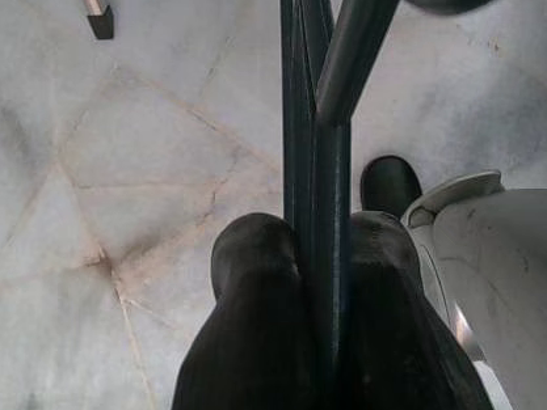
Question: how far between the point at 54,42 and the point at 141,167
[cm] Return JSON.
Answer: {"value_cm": 18.2}

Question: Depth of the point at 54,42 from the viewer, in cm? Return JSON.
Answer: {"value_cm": 62.7}

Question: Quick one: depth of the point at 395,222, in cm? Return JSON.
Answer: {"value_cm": 8.6}

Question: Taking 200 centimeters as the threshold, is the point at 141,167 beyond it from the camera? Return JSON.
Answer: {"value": false}

